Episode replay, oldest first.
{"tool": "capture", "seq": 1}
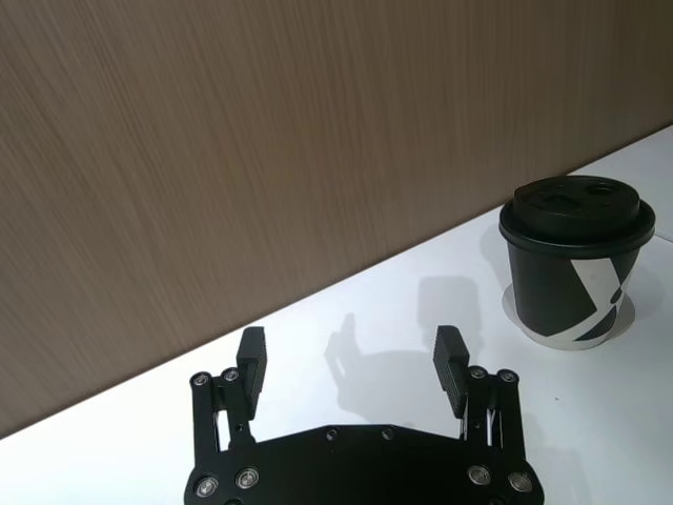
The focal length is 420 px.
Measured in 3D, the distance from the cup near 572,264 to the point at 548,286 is 0.026 m.
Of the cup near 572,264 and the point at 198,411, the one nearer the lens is the point at 198,411.
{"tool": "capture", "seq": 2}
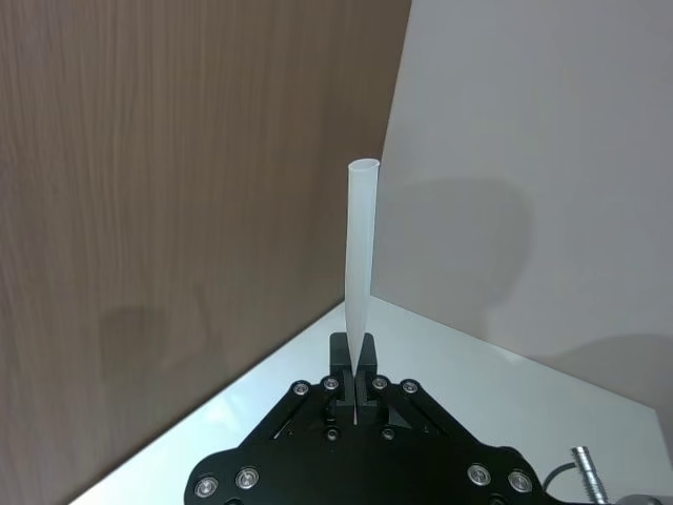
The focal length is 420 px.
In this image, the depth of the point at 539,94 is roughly 0.573 m.
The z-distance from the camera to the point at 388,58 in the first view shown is 0.370 m.
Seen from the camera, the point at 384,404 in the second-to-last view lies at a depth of 0.288 m.
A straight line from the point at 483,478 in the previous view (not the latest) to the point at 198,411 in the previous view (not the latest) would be 0.094 m long.
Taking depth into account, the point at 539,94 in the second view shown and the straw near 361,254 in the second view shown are 0.551 m apart.
